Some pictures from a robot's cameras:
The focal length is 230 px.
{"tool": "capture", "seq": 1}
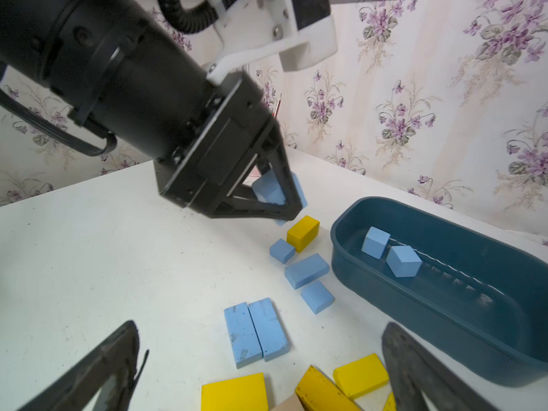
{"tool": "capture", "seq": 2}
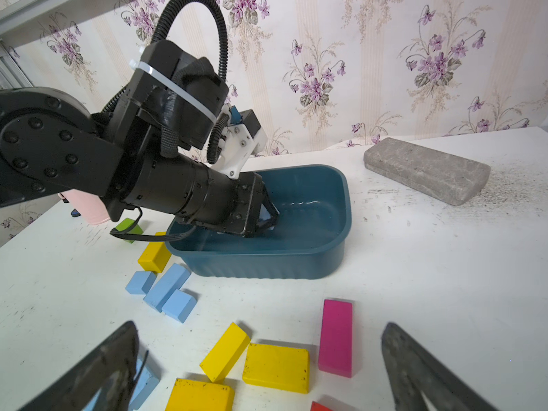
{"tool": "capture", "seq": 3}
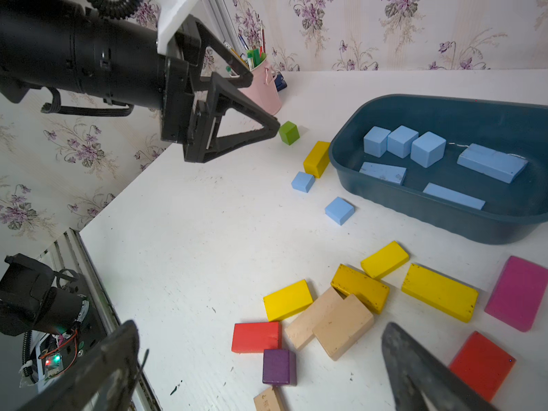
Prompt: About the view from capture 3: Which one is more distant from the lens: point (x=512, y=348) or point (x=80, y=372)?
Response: Point (x=512, y=348).

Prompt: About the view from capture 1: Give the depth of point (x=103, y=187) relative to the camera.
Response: ~20.2 in.

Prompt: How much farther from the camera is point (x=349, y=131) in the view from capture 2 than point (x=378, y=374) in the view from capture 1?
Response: 12.0 in.

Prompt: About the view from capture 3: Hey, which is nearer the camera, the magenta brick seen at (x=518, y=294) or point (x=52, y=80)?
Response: Point (x=52, y=80).

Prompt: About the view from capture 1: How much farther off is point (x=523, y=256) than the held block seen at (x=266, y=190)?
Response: ~6.4 in.

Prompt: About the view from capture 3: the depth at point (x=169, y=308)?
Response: ~14.3 in.

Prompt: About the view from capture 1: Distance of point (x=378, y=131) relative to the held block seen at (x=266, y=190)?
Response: ~20.7 in.

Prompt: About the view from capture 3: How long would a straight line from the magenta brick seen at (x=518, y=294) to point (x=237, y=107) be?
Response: ~12.1 in.

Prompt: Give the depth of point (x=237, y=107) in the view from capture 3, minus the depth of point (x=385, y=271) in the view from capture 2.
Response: -3.8 in.

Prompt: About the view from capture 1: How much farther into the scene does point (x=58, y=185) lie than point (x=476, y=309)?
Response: ~9.2 in.

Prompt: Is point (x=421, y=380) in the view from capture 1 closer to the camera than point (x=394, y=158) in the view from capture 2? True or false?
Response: True.

